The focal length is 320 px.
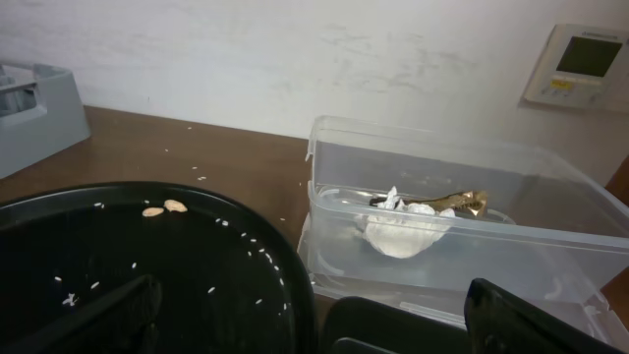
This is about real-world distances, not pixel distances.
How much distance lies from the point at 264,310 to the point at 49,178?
0.349m

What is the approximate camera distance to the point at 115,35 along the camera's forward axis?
22.23 inches

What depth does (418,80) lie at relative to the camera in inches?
22.07

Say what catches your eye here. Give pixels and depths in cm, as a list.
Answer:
- pale wall (294, 49): 55.4 cm

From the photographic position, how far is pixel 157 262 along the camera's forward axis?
1.006 ft

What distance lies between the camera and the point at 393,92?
0.577 meters

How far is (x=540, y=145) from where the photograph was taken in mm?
596

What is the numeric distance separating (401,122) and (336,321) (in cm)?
43.5

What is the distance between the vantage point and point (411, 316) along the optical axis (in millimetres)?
258

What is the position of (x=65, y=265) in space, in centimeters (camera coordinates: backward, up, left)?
(-28.9, -8.2, 22.6)

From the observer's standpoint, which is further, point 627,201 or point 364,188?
point 627,201

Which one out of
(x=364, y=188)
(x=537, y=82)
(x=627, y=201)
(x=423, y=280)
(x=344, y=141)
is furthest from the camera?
(x=627, y=201)

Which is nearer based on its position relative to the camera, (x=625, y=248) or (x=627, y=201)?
(x=625, y=248)

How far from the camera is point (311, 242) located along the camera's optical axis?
29.6 cm

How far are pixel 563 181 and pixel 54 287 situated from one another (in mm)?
531

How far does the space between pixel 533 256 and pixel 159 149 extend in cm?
51.3

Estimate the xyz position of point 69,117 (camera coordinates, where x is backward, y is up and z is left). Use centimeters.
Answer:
(-47.6, 8.8, 36.5)

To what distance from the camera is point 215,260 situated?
31.5 centimetres
